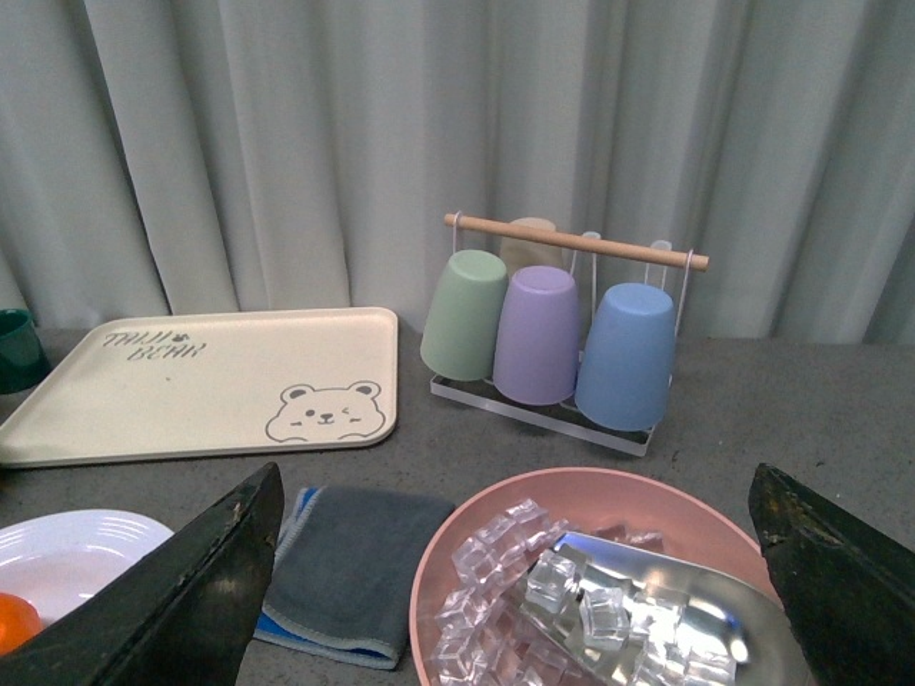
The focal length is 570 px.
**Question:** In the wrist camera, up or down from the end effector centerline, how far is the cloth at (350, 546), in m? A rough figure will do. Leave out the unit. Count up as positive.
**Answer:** -0.27

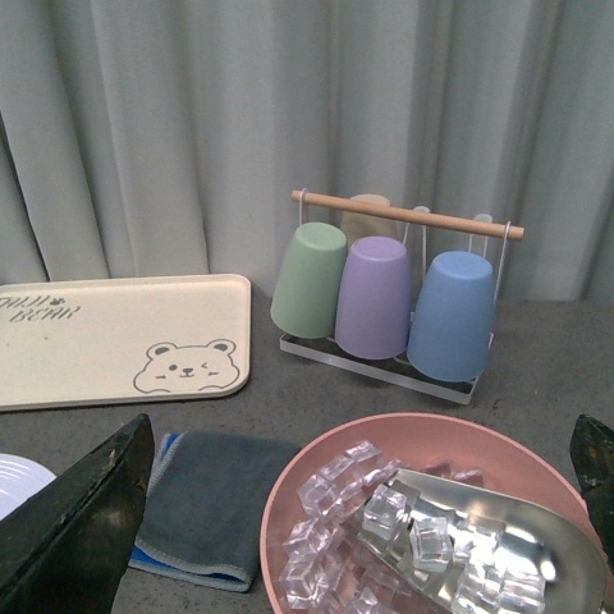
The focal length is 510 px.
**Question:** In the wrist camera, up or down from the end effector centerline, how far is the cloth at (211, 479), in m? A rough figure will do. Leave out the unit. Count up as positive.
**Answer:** -0.27

